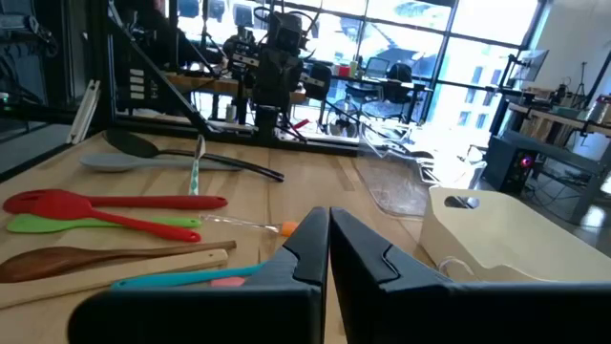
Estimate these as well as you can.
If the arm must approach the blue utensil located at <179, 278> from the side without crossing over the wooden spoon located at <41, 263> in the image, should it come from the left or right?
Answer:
Right.
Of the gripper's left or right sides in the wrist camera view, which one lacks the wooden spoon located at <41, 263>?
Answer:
Right.
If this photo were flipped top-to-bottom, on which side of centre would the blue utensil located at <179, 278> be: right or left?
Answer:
Left.
